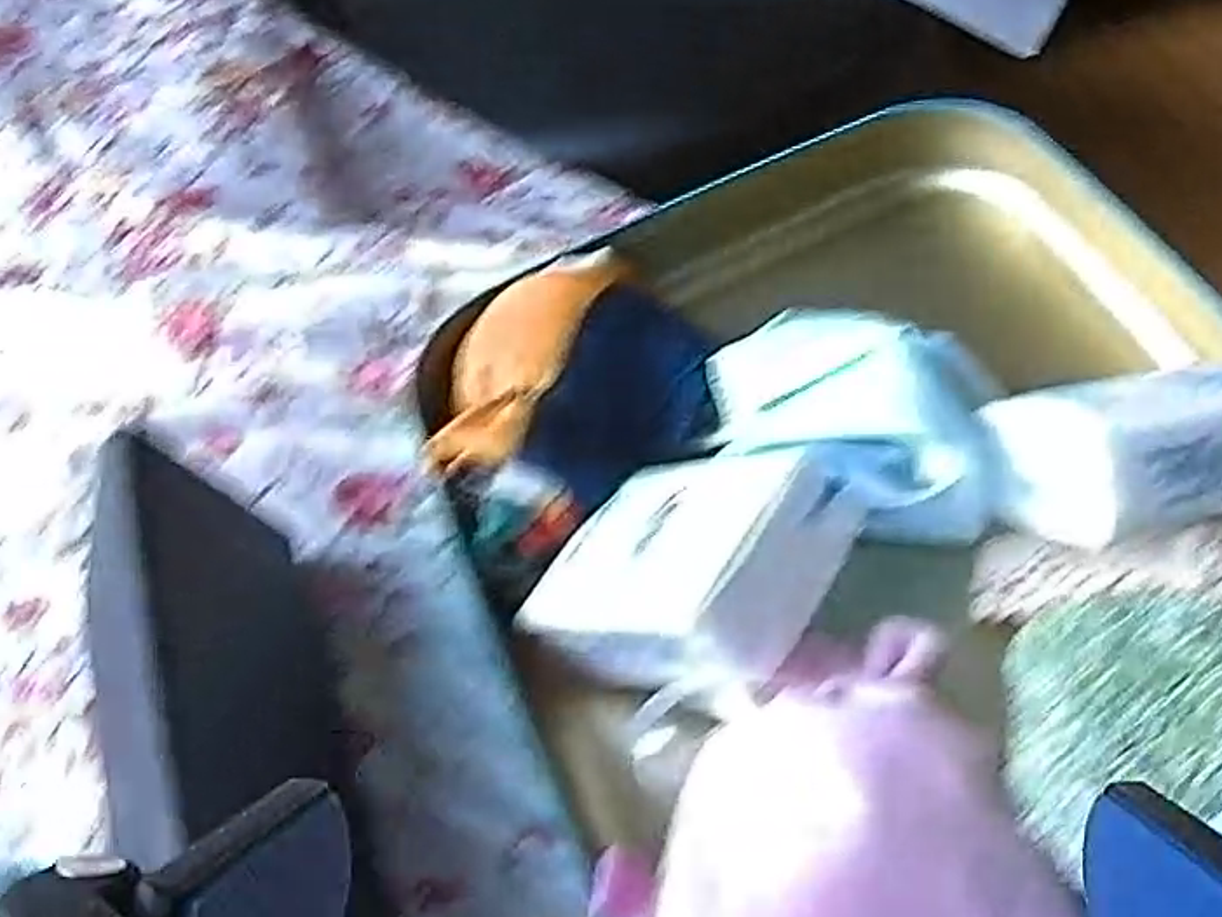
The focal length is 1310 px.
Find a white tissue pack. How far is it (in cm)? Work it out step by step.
Position in the image: (705, 570)
Opposite edges: (622, 684), (771, 454)
Size in pixels = √((771 - 622)² + (684 - 454)²) = 274 px
Physical size ≈ 5.9 cm
Distance = focal length · physical size / size in pixels = 1310 · 5.9 / 274 = 28.2 cm
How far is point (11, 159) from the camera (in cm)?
48.7
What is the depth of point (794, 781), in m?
0.229
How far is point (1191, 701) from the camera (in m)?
0.209
